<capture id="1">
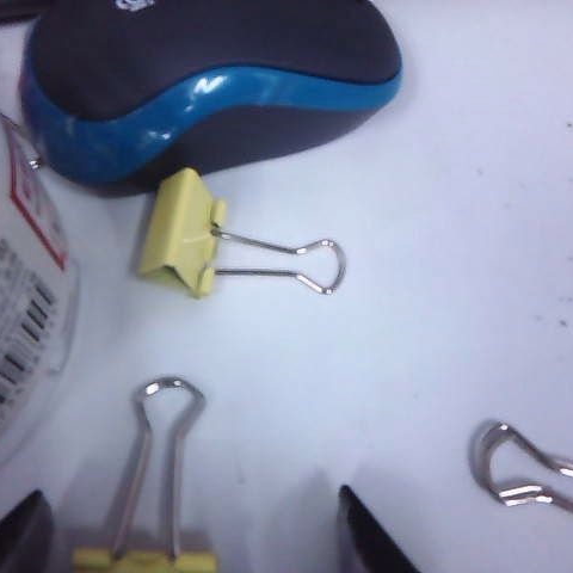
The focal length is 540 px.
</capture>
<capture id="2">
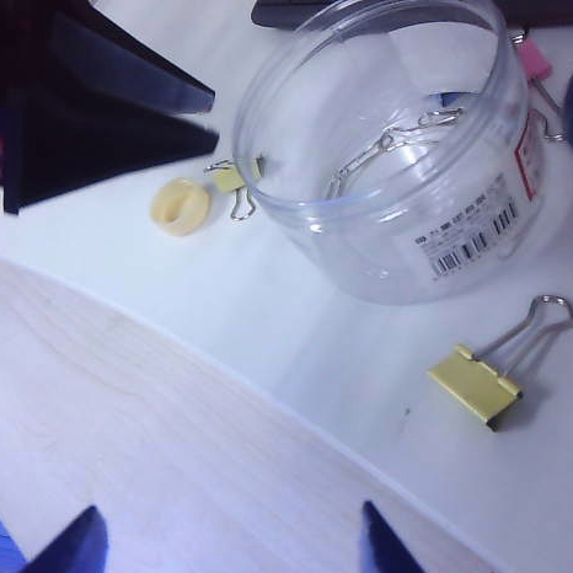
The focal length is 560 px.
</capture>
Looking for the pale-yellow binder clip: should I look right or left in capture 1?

left

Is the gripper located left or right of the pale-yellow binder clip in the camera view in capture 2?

left

